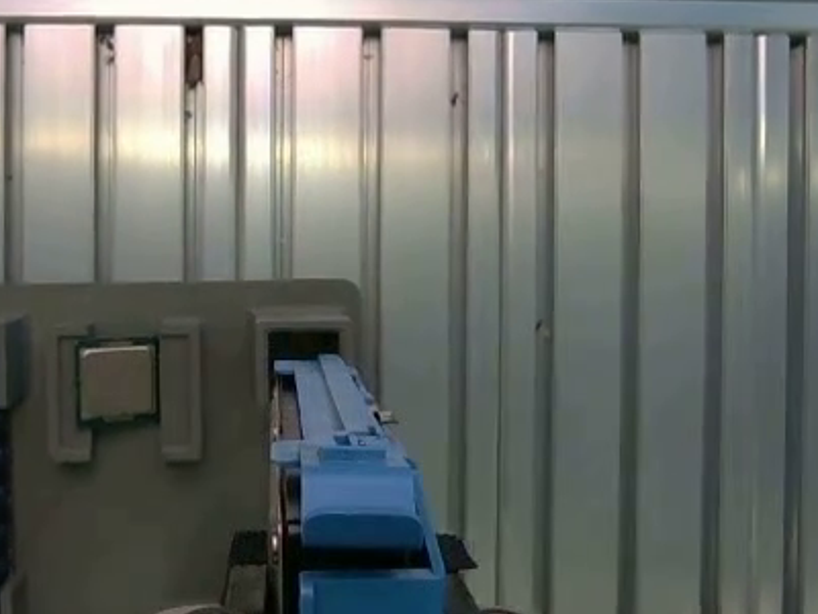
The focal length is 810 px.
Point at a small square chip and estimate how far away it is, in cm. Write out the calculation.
Position in the image: (119, 379)
Endpoints: (78, 382), (156, 382)
Size in the image = 156 − 78 = 78 px
Physical size ≈ 3.3 cm
Distance from the camera = focal length × physical size ÷ size in the image = 810 × 3.3 ÷ 78 = 34.3 cm
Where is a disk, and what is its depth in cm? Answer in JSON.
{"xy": [344, 522], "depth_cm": 12.1}
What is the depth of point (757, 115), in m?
0.375
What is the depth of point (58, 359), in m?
0.343
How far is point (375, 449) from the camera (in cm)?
14.0
